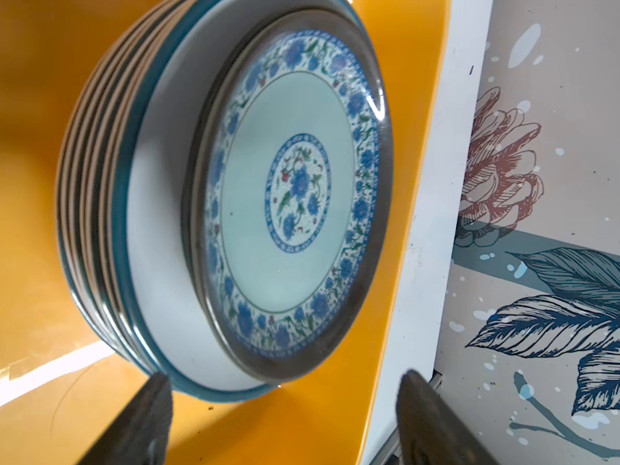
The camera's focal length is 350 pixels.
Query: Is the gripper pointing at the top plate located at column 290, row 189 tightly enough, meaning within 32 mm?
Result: yep
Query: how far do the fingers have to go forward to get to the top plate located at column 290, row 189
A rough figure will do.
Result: 8 cm
